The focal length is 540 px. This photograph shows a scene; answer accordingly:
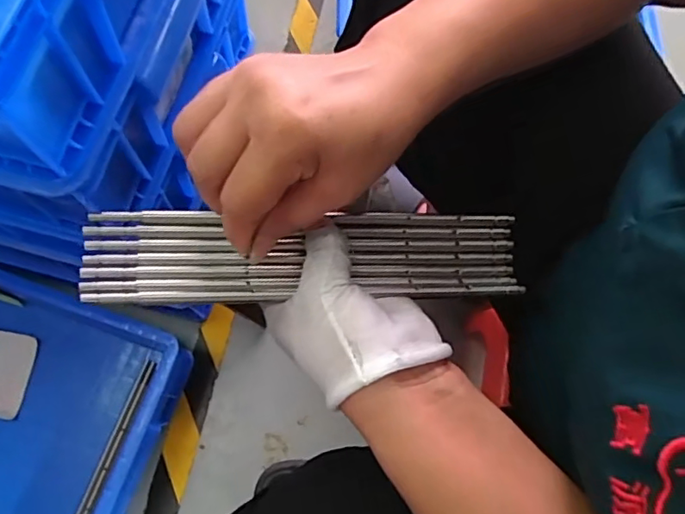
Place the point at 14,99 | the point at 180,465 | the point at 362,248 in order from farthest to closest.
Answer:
the point at 180,465, the point at 362,248, the point at 14,99

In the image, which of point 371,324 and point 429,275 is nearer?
point 371,324

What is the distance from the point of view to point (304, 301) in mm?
277

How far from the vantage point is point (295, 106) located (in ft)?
0.778

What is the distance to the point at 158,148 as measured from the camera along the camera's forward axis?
434 mm

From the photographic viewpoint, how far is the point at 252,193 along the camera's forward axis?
248 mm

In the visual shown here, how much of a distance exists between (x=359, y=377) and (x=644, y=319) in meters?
0.117

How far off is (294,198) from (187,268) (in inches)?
3.08

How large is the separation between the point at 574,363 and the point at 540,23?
17.7cm

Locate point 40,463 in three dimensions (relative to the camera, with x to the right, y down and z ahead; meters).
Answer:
(-0.365, 0.249, 0.630)

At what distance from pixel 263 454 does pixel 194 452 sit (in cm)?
8.5

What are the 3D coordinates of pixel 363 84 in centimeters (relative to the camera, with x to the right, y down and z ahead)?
(0.9, -8.0, 25.3)

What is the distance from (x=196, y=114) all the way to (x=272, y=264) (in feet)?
0.304

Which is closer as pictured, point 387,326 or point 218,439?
point 387,326

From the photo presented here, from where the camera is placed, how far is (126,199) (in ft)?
1.335

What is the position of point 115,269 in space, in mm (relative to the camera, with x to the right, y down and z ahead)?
(-122, 7, 283)

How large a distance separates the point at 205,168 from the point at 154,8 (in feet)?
0.562

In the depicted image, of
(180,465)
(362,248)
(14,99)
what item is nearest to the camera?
(14,99)

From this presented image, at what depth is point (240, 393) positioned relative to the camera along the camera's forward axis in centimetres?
67.9

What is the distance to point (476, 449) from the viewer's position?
10.13 inches

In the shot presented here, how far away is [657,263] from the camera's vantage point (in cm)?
21.1

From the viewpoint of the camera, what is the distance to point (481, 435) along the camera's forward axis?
26.4 centimetres

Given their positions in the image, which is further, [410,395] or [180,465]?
[180,465]
